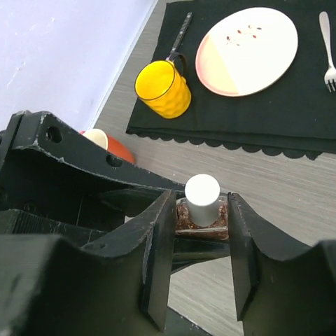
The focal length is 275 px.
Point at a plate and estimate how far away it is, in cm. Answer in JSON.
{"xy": [246, 50], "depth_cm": 55.4}
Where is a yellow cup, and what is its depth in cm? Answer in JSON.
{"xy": [164, 89], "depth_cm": 51.9}
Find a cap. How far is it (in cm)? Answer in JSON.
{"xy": [203, 192], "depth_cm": 12.1}
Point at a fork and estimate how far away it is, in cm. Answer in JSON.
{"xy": [328, 49], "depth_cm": 49.1}
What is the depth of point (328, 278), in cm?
3.7
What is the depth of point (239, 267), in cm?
10.5
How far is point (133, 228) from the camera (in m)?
0.093
